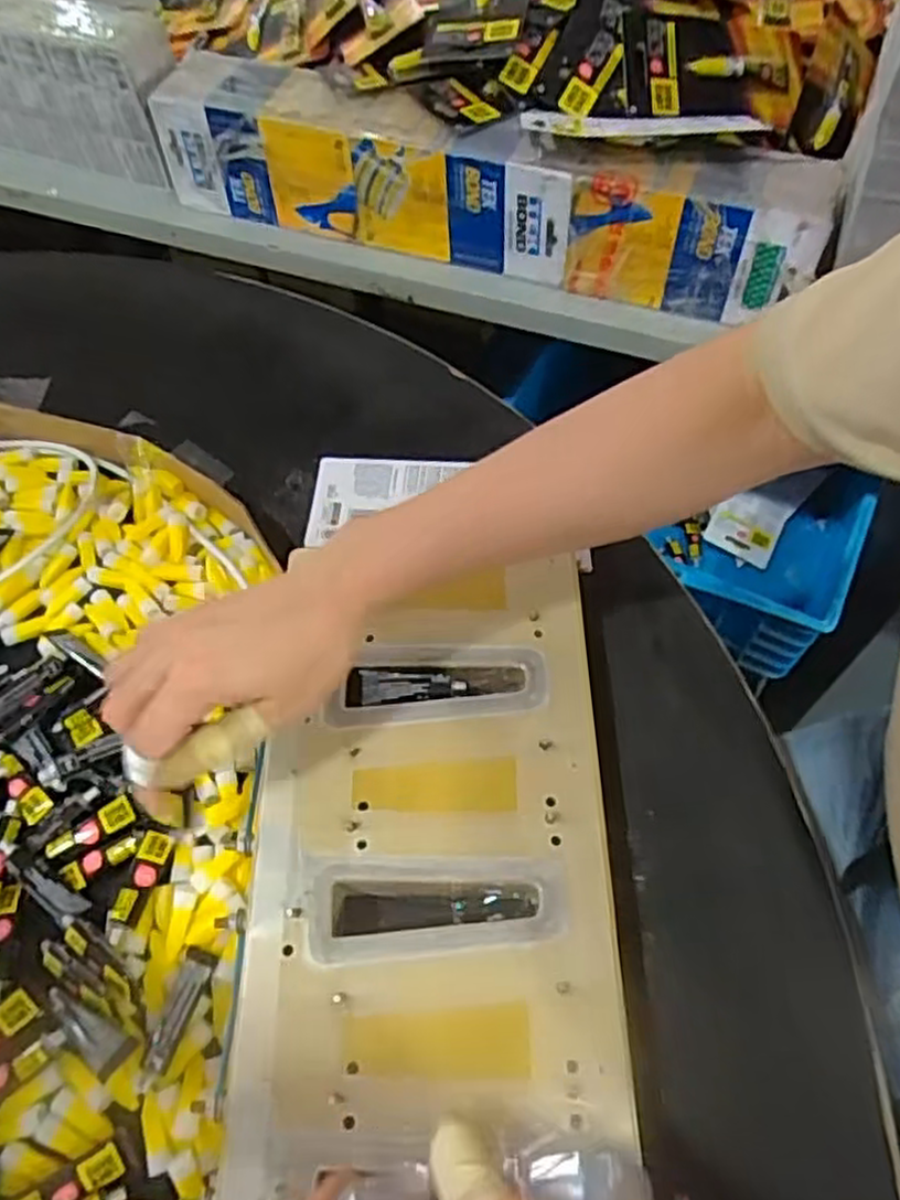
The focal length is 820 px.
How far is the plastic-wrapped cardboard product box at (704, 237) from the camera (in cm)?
58.8
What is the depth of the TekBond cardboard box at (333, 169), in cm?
64.1
